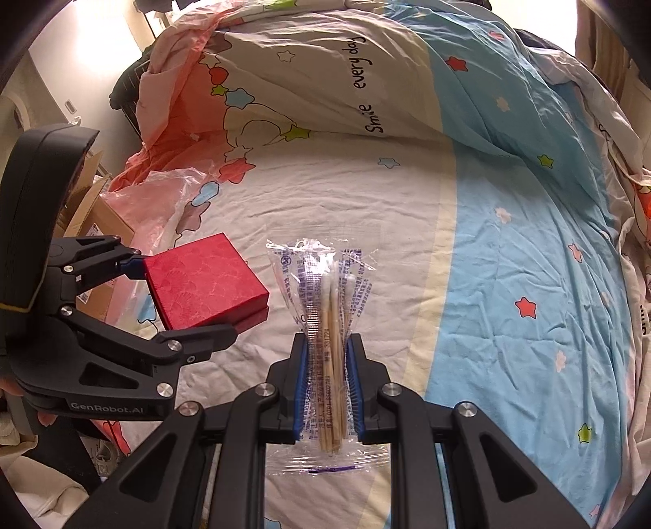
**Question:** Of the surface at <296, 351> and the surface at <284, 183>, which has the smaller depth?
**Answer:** The surface at <296, 351>

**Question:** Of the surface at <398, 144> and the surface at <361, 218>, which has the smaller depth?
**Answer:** The surface at <361, 218>

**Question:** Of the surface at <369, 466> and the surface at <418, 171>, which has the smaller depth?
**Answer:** The surface at <369, 466>

